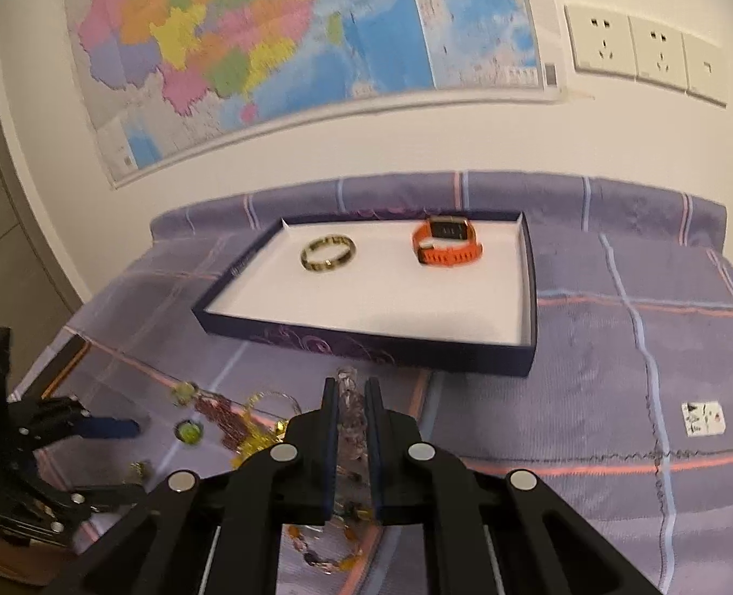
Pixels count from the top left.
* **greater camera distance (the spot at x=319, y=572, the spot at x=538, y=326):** The spot at x=538, y=326
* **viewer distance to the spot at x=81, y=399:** 26 cm
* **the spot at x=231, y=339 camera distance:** 30 cm
